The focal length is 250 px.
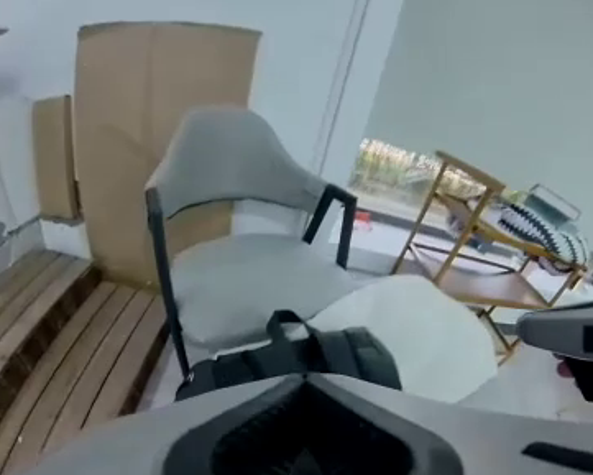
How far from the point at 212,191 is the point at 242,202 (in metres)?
0.17

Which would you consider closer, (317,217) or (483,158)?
(317,217)

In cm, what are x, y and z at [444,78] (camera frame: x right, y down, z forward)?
(57.1, -63.4, 80.0)

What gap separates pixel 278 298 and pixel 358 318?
0.626ft

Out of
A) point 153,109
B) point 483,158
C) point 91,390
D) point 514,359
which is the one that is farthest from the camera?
point 514,359

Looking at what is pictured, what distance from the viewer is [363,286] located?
60.2cm

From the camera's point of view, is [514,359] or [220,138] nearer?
[220,138]

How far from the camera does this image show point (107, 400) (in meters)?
0.51

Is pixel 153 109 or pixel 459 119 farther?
pixel 459 119

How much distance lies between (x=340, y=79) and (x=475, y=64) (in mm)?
623

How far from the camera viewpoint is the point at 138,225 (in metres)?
0.85

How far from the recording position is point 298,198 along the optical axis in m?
0.77

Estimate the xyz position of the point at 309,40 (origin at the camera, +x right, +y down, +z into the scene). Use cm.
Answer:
(3.7, -58.4, 63.2)

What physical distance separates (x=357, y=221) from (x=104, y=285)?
1124 mm

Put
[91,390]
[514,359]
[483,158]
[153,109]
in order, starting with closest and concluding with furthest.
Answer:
[91,390], [153,109], [483,158], [514,359]

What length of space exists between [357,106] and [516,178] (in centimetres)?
91.5

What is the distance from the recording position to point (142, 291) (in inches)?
35.27

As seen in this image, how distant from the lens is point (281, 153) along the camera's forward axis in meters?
0.74

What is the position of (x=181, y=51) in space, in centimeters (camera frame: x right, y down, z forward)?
(-34.1, -56.0, 61.5)

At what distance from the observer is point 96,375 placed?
0.56 metres

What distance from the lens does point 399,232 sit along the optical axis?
114.4 cm

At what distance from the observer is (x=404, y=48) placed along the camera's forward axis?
766mm

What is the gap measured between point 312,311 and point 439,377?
400mm
